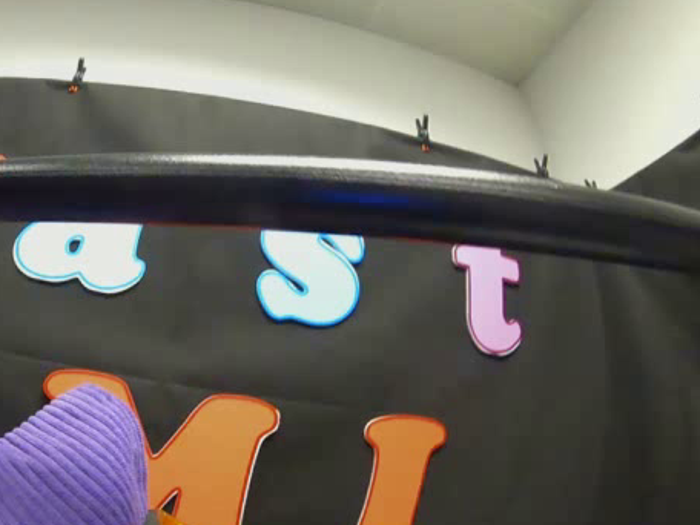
In the real scene, point (399, 36) and the black rail seen at (298, 197) are separated by 250 centimetres, point to point.
The camera's distance to the black rail seen at (298, 197) comes out to 11 centimetres.
The direct distance between point (9, 79) and point (112, 143) works out to 40 centimetres.
The picture puts point (9, 79) at a depth of 94 centimetres.
In this image, the depth of point (524, 404) is roughly 96 centimetres.
